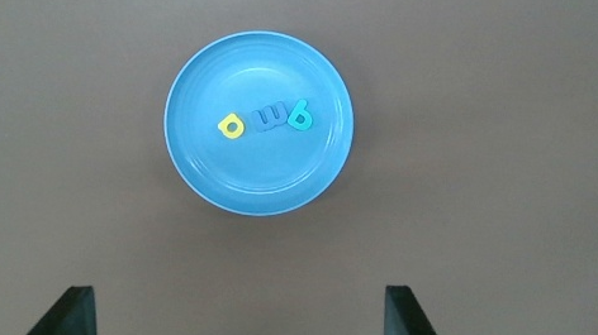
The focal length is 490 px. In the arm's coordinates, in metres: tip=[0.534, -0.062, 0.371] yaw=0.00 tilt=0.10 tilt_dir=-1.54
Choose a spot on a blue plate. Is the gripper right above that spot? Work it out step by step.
Blue plate: pixel (259, 111)
Going straight down, the gripper lands at: (262, 106)
Error right in the image ~ -0.003 m
Error up in the image ~ -0.006 m
Image right, in the arm's axes = (cos(yaw), sin(yaw)) = (cos(0.00), sin(0.00)) = (1.000, 0.000)
Image up, in the arm's axes = (-sin(yaw), cos(yaw)) = (0.000, 1.000)
Move = error right * image right + error up * image up = -0.003 * (1.000, 0.000) + (-0.006) * (0.000, 1.000) = (-0.003, -0.006) m
Goal = tip + move = (0.534, -0.062) + (-0.003, -0.006) = (0.531, -0.068) m
Length of the move = sqrt((-0.003)**2 + (-0.006)**2) = 0.007 m
Lined up (within 0.02 m)? 0.007 < 0.02, so yes
